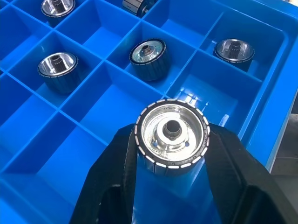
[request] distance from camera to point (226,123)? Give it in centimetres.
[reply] 15.1 cm
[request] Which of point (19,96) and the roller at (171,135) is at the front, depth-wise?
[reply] The roller at (171,135)
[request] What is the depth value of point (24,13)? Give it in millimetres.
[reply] 161 mm
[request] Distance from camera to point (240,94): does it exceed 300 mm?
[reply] Nope
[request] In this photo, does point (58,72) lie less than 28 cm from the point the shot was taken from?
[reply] Yep
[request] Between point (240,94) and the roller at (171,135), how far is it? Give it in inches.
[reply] 3.6 in
